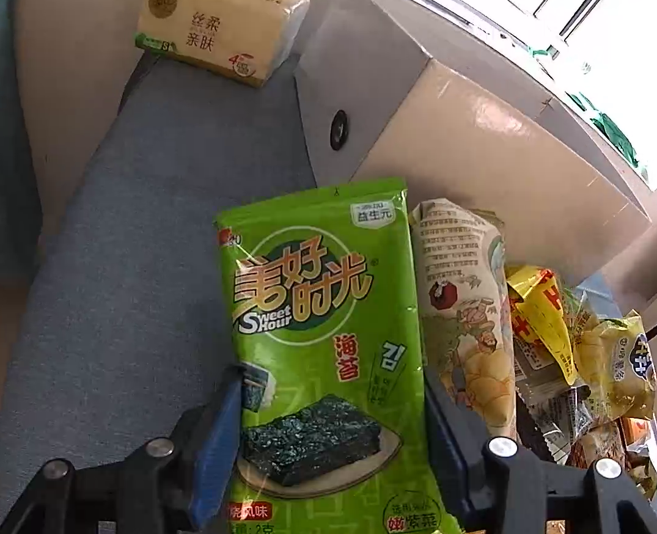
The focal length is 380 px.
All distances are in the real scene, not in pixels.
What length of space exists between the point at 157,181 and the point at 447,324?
16.7 centimetres

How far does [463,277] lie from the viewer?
0.139 meters

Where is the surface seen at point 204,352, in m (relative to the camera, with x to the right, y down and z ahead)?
(-0.053, 0.036, 0.151)

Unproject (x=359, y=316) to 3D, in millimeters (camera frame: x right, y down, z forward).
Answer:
(9, 15, 109)

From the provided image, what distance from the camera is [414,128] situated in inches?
6.99

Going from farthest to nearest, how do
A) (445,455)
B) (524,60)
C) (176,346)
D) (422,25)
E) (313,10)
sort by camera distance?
(524,60) → (313,10) → (422,25) → (176,346) → (445,455)

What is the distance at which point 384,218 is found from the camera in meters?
0.116

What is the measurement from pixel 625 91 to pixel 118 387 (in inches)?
42.81

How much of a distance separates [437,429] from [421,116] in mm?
144

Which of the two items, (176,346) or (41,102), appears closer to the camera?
(176,346)

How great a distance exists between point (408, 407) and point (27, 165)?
2.153 feet

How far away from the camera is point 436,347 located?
0.133 m

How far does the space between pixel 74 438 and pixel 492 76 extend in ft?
1.462

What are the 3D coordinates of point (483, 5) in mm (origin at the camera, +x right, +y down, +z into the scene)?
(402, -689, 746)

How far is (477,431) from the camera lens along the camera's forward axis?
3.20 inches

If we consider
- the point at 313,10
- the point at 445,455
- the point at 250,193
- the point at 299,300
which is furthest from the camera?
the point at 313,10

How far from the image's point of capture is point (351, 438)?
0.321ft

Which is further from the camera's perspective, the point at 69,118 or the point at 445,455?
the point at 69,118

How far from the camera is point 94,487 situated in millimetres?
61

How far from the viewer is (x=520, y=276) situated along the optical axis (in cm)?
16.5

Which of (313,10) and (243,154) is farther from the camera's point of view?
(313,10)

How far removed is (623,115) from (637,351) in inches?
31.19

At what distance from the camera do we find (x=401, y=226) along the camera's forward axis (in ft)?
0.374
